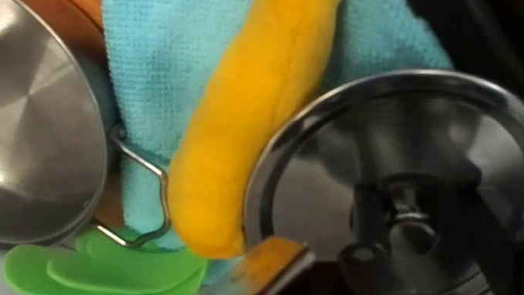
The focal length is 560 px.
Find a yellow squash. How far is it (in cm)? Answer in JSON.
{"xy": [265, 78], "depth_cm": 14.8}
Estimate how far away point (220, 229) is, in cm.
16.7
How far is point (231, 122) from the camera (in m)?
0.15
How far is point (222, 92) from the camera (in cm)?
15.2
